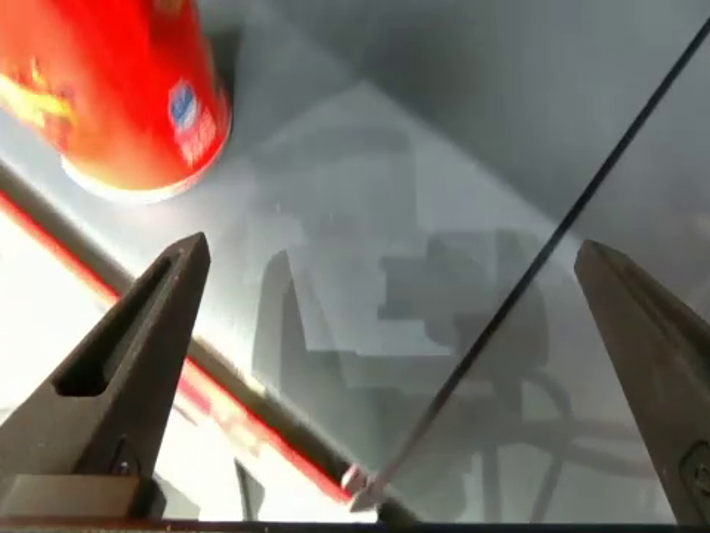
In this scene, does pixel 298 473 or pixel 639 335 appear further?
pixel 298 473

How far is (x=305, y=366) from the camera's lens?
0.594ft

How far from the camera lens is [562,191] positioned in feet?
0.635

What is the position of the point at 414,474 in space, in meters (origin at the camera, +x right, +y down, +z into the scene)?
(0.022, 0.076, 0.176)

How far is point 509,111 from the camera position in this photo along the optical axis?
19.8 centimetres

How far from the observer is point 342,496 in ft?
0.568

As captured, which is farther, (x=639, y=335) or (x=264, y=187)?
(x=264, y=187)

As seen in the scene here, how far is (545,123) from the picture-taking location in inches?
7.78

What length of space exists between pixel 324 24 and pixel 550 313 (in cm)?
15.0

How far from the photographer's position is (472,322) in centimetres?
18.5

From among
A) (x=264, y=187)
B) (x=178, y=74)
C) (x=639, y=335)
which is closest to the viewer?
(x=639, y=335)

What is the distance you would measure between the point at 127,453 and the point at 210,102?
0.126 metres

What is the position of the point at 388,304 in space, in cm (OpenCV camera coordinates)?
(1.3, 1.5, 18.5)

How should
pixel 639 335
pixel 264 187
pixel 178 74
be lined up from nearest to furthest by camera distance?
1. pixel 639 335
2. pixel 178 74
3. pixel 264 187

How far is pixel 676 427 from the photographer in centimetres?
8.3

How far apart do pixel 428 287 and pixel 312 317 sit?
4.6 cm

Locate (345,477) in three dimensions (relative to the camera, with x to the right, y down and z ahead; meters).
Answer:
(-0.003, 0.077, 0.176)

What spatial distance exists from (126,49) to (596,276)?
0.407ft

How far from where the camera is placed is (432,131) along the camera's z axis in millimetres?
195

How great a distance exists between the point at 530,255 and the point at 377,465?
9.9 cm

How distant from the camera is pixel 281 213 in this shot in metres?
0.189

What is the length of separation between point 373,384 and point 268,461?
47mm

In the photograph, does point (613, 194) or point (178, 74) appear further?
point (613, 194)
